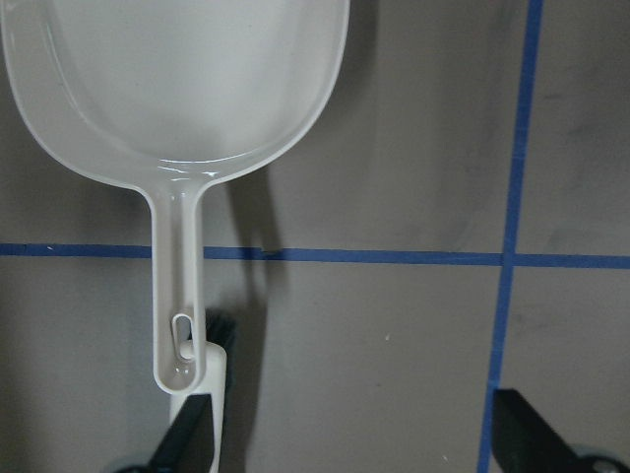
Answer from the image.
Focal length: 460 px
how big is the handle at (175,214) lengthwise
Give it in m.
0.128 metres
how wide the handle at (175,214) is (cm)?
2.8 centimetres
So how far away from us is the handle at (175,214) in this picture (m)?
0.287 metres
